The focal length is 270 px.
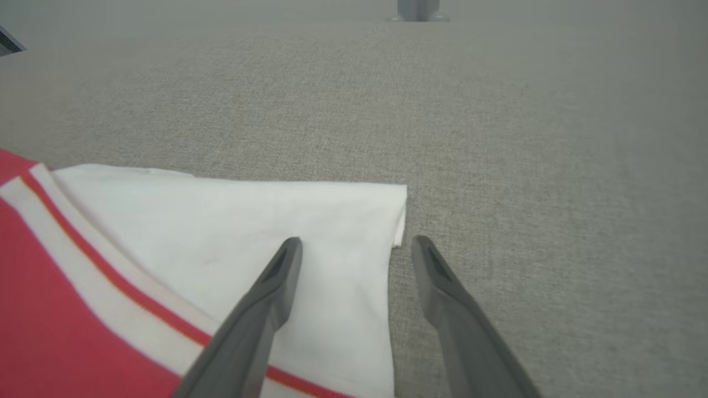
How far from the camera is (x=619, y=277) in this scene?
0.103 meters

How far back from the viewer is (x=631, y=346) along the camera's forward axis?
92mm

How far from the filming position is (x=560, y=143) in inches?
5.45

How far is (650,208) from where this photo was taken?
11.6cm

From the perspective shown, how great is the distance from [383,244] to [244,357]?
0.071 m

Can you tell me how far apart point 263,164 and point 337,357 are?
4.22 inches

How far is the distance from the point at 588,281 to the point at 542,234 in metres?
0.024

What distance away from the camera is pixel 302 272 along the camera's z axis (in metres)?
0.116

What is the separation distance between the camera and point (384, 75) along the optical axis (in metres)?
0.184

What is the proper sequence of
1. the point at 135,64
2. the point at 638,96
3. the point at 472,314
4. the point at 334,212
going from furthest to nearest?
the point at 135,64, the point at 638,96, the point at 334,212, the point at 472,314

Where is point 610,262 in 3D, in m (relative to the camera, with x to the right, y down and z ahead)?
(0.103, 0.017, 0.106)

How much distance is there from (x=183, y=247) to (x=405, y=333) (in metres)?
0.108

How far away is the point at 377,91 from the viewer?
17.5 centimetres

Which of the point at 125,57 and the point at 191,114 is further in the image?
the point at 125,57

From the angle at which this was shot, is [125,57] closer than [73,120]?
No

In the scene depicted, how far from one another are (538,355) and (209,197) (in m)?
0.155

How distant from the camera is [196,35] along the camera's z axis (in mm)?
267

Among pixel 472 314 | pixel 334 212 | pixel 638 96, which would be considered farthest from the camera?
pixel 638 96

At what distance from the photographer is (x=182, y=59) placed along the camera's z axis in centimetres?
23.5

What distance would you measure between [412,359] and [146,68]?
1.017 ft

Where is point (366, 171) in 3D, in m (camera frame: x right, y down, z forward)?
(0.007, -0.026, 0.142)

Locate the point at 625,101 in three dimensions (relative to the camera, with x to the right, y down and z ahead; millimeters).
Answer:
(158, -69, 151)

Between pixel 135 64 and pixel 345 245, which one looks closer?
pixel 345 245
